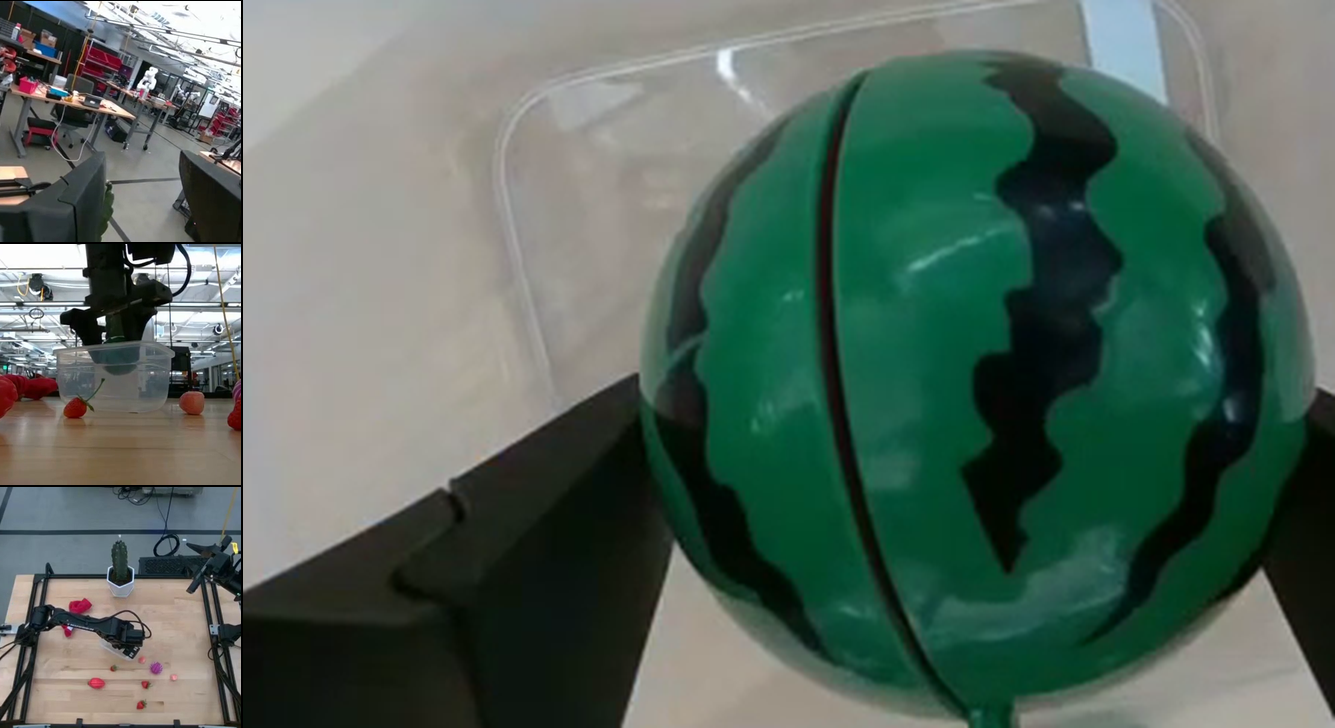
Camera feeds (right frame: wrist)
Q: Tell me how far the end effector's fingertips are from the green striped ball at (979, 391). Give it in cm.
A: It measures 3.7 cm.
